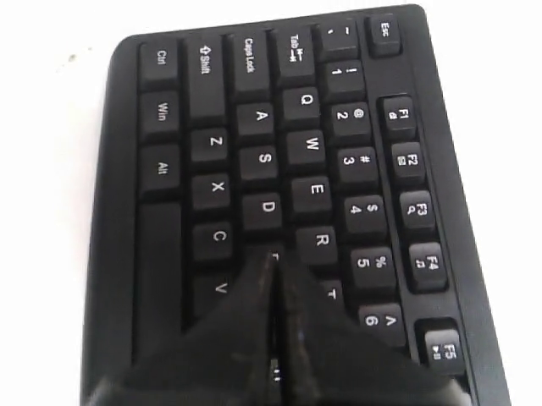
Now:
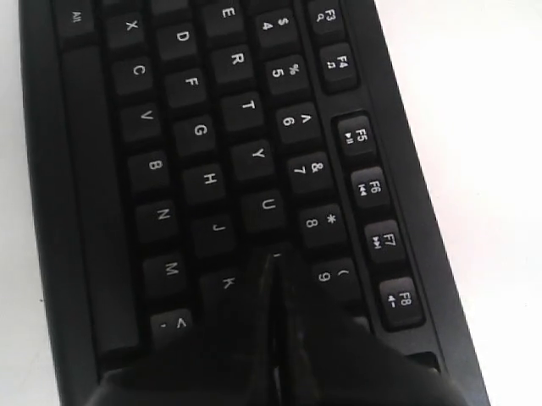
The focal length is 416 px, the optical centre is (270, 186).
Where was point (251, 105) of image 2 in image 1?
[333, 293]
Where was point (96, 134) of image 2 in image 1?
[165, 299]
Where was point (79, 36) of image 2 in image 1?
[162, 190]
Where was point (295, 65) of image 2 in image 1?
[383, 257]
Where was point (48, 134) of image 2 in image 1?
[115, 288]
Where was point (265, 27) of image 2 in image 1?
[354, 211]
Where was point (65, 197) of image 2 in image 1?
[123, 364]
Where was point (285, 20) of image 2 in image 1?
[375, 207]
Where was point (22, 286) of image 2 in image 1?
out of view
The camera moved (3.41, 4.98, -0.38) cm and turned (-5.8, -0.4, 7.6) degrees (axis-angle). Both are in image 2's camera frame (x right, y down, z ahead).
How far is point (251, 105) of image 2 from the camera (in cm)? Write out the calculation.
Match in image 1: (333, 293)
Lens distortion: small
Without the rotation = (333, 293) rotated by (5.8, 0.4, -7.6) degrees = (345, 240)
Shift in y = 240 - 105 = 135 px
Pixels from centre = 240 - 186 = 54 px
Depth = (focal length · move down - pixels from centre · move ahead) / shift = (416 · 4.98 - 54 · (-0.38)) / 135 = (2071.68 - (-20.52)) / 135 = 2092.2 / 135 = 15.5 cm
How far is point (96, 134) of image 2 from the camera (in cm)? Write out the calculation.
Match in image 1: (165, 299)
Lens distortion: small
Without the rotation = (165, 299) rotated by (5.8, 0.4, -7.6) degrees = (183, 267)
Shift in y = 267 - 134 = 133 px
Pixels from centre = 267 - 186 = 81 px
Depth = (focal length · move down - pixels from centre · move ahead) / shift = (416 · 4.98 - 81 · (-0.38)) / 133 = (2071.68 - (-30.78)) / 133 = 2102.46 / 133 = 15.8 cm
